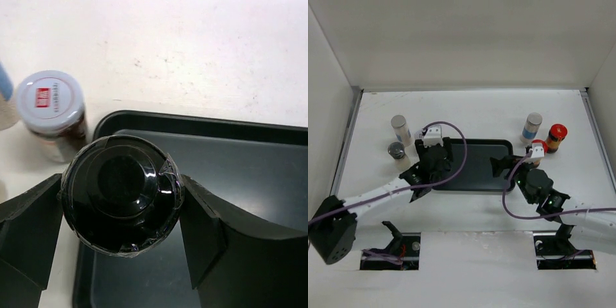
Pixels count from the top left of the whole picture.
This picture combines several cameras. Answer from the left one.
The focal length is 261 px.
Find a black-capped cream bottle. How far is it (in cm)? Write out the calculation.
Pixel: (122, 218)
Edges: (72, 162), (171, 229)
Apparent span = √((171 − 72)² + (229 − 162)²) = 120 px
True span ≈ 5.5 cm
Distance from the camera = focal length × true span ÷ apparent span = 261 × 5.5 ÷ 120 = 12.0 cm
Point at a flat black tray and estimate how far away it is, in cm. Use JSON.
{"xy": [267, 168], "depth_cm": 32.3}
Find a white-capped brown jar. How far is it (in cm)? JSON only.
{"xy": [51, 111], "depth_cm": 22.7}
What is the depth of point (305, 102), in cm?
36.5
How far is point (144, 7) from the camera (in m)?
0.41
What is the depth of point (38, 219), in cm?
10.5
